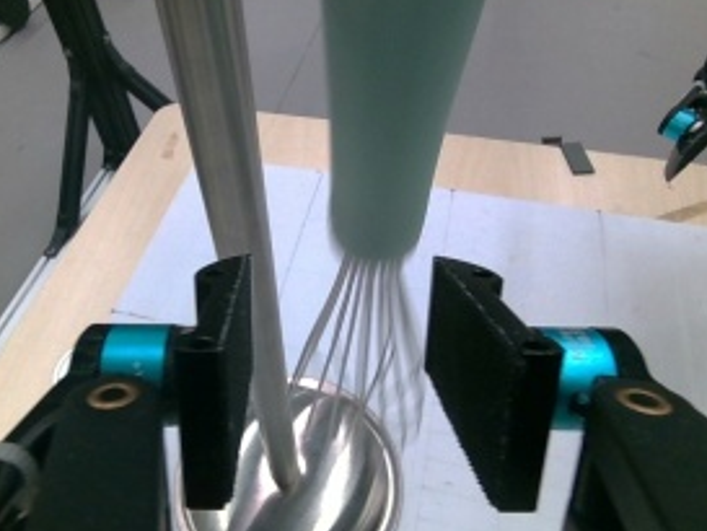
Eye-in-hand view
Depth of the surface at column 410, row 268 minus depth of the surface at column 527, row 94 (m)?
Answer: -1.182
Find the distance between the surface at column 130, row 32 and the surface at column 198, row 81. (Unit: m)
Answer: 2.044
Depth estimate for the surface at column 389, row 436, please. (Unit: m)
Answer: 0.387
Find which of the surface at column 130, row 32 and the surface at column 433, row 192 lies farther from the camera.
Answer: surface at column 130, row 32
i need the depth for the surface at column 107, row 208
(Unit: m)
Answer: 0.534
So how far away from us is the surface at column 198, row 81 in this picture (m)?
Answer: 0.128
